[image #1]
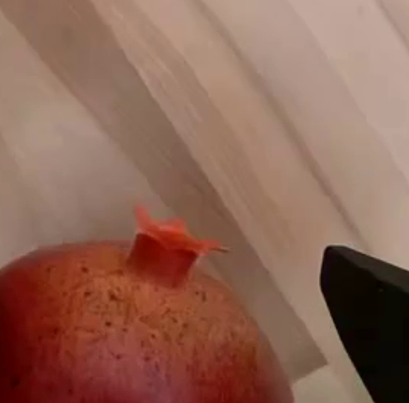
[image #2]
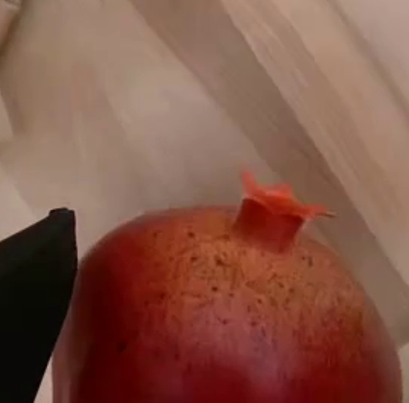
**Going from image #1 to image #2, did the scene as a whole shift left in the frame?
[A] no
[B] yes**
A

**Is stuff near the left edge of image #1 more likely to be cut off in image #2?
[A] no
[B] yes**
A

